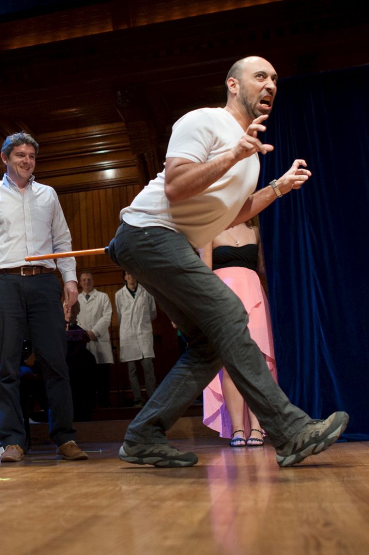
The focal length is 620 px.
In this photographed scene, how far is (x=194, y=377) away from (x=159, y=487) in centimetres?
51

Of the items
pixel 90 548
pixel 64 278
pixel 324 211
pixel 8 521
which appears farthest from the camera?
pixel 324 211

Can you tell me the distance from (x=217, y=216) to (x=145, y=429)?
2.17 ft

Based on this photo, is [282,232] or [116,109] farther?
[116,109]

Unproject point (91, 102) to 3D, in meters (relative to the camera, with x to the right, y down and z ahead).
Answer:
(-0.76, -1.43, 5.03)

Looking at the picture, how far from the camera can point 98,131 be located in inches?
255

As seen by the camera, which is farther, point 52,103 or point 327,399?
point 52,103

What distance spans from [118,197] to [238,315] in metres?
5.30

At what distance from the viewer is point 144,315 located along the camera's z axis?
18.7ft

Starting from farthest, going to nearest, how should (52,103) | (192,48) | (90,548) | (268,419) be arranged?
(52,103) → (192,48) → (268,419) → (90,548)

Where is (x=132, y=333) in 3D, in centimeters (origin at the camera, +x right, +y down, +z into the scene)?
(-48, 52, 563)

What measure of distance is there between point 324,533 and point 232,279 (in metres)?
2.49

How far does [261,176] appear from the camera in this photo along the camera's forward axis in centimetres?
371

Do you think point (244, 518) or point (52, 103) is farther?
point (52, 103)

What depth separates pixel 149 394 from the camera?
16.9ft

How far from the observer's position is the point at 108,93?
4895 millimetres

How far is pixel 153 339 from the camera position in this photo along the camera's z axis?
19.8ft

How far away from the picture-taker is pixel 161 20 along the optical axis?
5.09 m

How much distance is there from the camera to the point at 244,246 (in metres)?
3.33

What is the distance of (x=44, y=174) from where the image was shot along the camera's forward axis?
6832mm

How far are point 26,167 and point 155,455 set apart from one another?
5.25ft

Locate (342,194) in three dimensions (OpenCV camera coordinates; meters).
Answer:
(0.88, -0.46, 3.44)

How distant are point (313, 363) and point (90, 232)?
4.03m
